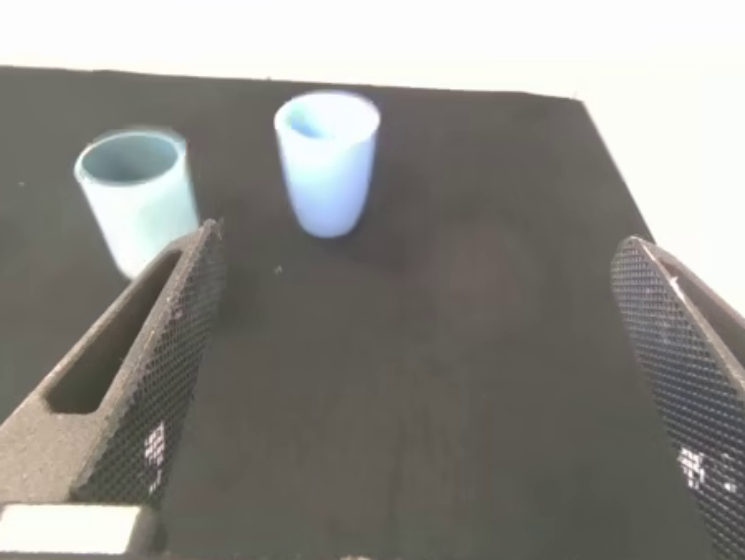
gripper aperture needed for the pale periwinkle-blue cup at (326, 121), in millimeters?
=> 72 mm
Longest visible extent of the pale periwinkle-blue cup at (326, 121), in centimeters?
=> 12.2 cm
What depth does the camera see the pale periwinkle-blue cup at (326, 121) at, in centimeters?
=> 45.8 cm
